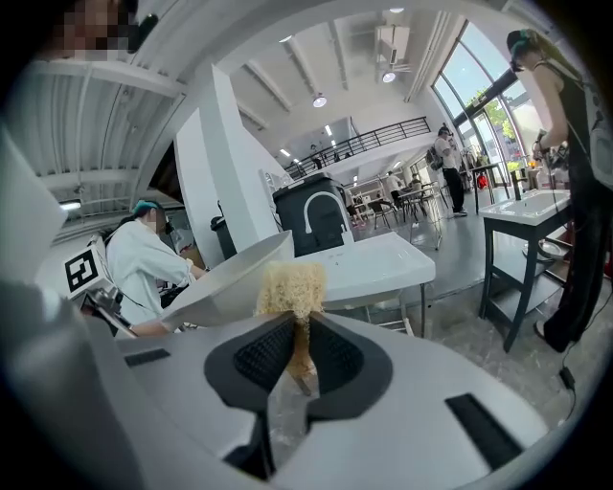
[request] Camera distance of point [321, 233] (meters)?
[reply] The depth is 1.106 meters.
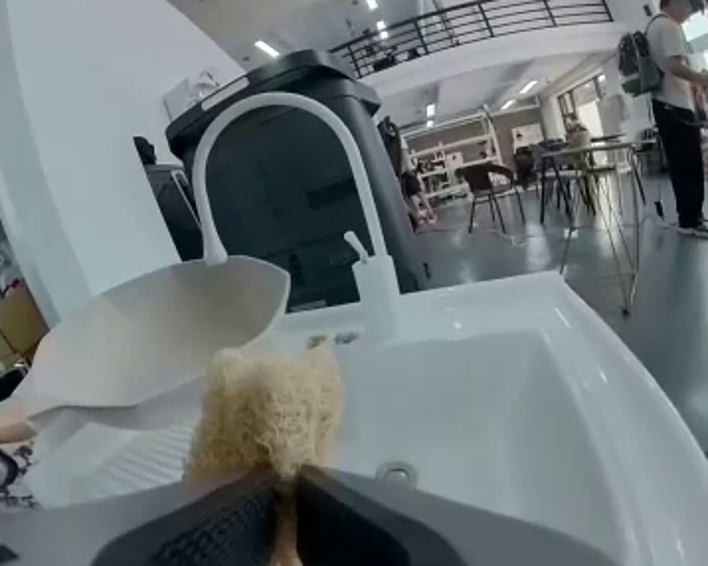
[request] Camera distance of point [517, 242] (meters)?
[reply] The depth is 2.451 meters.
